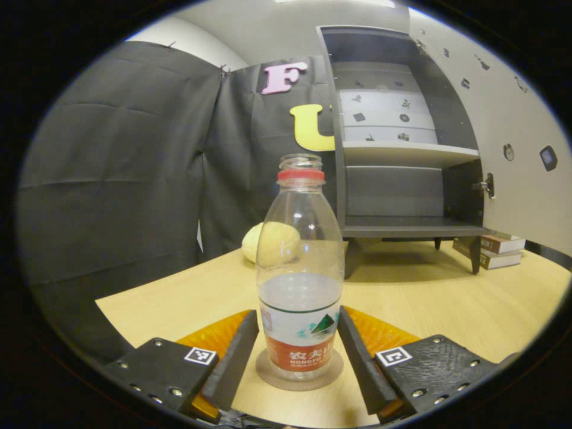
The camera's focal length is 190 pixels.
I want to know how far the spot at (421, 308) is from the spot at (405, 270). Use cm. 20.5 centimetres.
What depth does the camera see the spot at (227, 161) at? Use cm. 92.3 centimetres.
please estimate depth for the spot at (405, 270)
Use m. 0.440 metres.
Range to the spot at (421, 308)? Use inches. 9.9 inches.
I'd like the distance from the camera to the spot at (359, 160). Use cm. 52.1 centimetres.
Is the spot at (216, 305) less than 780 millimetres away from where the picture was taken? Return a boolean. True
